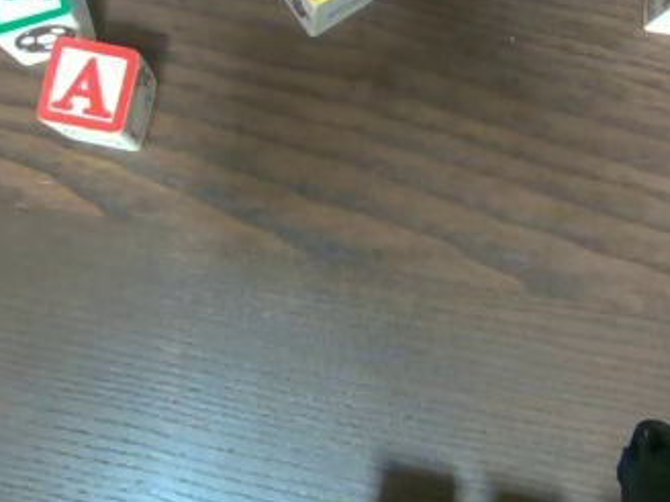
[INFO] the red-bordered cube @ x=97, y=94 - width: 1.4 in
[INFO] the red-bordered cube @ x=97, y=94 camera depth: 8.8 in
